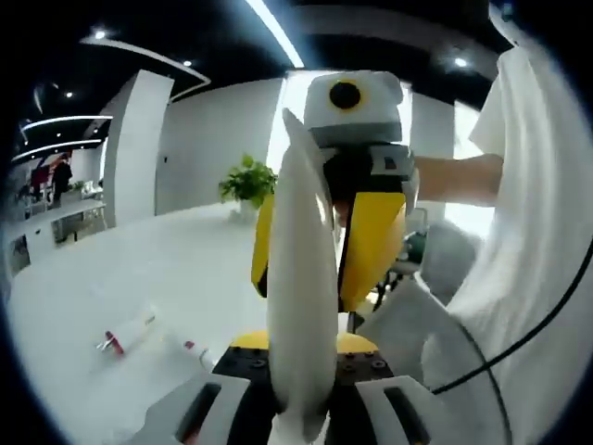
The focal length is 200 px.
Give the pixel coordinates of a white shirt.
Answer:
(533,232)

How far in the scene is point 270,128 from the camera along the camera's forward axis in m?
2.194

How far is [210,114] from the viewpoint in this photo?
2.231m

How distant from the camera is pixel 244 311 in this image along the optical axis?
0.378 m

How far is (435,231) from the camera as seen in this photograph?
1.093 m

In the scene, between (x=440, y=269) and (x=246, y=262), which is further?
(x=440, y=269)

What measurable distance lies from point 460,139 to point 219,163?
3.287 m

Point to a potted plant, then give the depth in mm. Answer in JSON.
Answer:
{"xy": [248, 182], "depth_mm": 975}

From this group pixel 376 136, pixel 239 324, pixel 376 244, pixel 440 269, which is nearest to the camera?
pixel 376 244

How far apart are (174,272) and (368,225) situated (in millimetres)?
553

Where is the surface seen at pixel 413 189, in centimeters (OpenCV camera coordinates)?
(5.9, -2.9, 9.3)

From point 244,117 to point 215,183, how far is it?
1015 mm

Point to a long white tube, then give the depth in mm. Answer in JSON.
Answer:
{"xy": [302, 279], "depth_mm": 60}

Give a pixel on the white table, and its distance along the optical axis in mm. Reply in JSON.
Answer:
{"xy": [140, 269], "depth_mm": 420}

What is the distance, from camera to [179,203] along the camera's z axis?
2.624 m

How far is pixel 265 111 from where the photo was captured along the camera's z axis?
2.143m

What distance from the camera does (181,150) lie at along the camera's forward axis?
2411mm

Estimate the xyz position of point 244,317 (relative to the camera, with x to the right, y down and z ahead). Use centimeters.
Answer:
(-12.2, 14.8, 35.8)

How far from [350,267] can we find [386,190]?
0.152ft

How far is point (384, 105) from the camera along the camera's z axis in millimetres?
106

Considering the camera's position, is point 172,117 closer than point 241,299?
No
